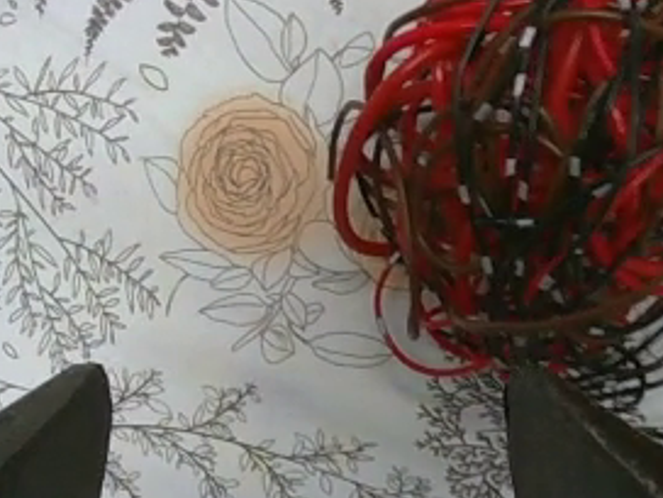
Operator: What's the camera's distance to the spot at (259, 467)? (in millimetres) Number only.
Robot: 238
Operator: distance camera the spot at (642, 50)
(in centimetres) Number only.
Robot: 15.3
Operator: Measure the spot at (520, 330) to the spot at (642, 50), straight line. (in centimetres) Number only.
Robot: 5.1
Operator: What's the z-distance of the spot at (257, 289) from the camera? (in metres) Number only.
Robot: 0.236
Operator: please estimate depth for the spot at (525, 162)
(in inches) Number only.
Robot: 6.2
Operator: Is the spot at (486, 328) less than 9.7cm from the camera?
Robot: no
